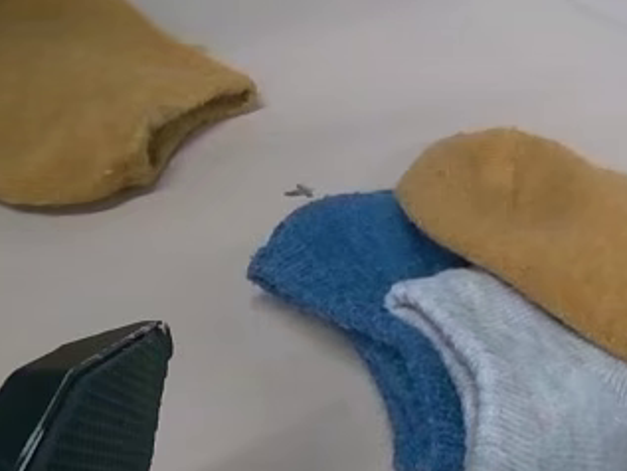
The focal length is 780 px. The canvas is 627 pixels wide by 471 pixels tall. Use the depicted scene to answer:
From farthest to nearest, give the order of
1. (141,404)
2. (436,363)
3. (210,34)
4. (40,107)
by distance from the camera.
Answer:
(210,34)
(40,107)
(436,363)
(141,404)

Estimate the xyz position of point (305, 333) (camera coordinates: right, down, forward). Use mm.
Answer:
(-2, 24, 190)

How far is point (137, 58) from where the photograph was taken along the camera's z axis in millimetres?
273

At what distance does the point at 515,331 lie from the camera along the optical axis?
161mm

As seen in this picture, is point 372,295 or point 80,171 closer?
point 372,295

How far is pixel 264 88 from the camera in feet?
0.924

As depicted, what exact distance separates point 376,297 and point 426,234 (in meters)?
0.024

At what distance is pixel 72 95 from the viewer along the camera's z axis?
0.815 ft

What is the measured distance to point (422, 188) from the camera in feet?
0.655

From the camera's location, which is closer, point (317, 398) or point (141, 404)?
point (141, 404)

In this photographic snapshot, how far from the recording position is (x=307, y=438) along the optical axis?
0.165 metres

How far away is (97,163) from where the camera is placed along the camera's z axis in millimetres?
225

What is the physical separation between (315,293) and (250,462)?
1.62 inches

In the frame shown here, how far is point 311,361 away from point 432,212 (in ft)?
0.155

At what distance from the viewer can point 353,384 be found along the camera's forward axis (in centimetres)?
17.8

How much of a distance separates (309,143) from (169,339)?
0.158 metres

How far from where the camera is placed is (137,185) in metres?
0.227

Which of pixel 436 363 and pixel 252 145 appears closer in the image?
pixel 436 363

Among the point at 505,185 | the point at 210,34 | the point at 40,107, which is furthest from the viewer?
the point at 210,34

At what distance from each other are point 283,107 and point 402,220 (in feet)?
0.289

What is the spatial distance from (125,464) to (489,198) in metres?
0.133

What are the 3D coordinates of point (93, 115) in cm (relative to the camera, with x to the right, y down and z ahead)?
(-6.5, -3.6, 24.0)

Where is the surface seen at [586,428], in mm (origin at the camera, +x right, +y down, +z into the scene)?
(51, 36, 142)
